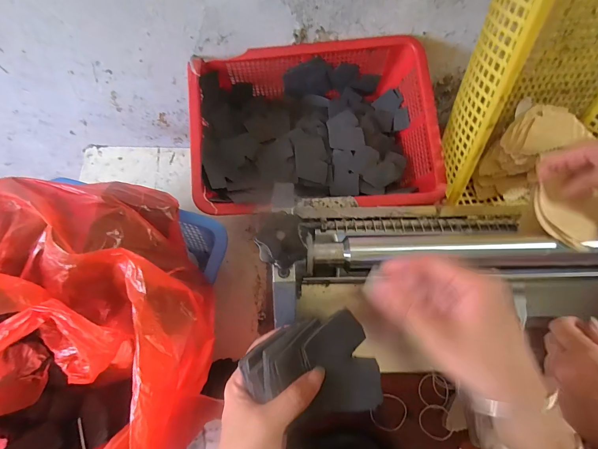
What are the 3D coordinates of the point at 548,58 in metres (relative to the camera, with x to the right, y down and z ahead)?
(0.401, -0.267, 0.489)

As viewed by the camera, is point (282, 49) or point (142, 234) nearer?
point (142, 234)

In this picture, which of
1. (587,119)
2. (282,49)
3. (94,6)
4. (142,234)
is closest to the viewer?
(142,234)

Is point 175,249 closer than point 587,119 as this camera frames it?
Yes

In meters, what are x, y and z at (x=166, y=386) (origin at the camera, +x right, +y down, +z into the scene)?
(-0.126, 0.155, 0.291)

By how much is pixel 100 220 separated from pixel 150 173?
28.9 cm

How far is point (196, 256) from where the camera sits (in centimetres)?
55.6

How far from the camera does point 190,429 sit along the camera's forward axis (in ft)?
1.079

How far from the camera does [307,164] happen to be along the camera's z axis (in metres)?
0.536

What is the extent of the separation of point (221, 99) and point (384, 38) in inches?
12.00

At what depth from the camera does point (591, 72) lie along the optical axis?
0.519m

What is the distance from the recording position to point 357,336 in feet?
0.874

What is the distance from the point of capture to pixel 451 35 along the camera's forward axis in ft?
1.766

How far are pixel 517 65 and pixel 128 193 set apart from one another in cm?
48.6

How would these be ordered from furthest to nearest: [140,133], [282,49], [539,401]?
1. [140,133]
2. [282,49]
3. [539,401]

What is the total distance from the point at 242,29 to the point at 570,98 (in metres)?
0.592

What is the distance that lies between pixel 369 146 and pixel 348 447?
0.454 meters

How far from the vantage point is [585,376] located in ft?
0.913

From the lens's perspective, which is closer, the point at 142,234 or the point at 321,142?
the point at 142,234

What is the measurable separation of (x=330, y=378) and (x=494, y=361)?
12.4 centimetres

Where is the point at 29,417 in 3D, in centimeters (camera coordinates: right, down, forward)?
(-31.8, 22.8, 36.0)

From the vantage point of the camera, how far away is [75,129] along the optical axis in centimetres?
69.4

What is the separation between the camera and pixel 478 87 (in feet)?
1.399
